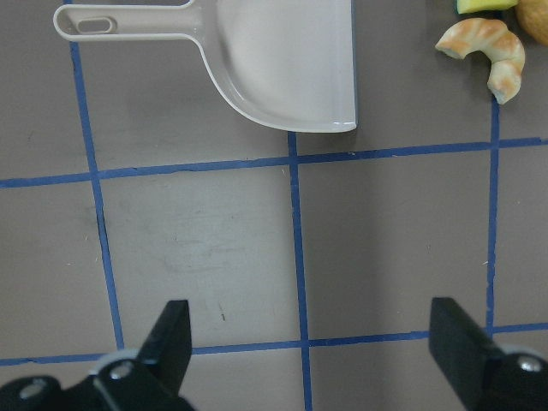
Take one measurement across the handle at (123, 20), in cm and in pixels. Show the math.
Physical size ≈ 13.1 cm
Opposite edges: (54, 22), (201, 19)
Apparent size = sqrt((201 - 54)^2 + (22 - 19)^2) = 147 px
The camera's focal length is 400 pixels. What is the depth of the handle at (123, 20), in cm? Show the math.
Depth = focal length * physical size / apparent size = 400 * 13.1 / 147 = 35.6 cm
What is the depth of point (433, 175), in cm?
47.8
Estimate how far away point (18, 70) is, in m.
0.455
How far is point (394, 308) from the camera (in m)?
0.509
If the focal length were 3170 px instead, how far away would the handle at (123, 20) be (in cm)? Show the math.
Depth = focal length * physical size / apparent size = 3170 * 13.1 / 147 = 282.5 cm
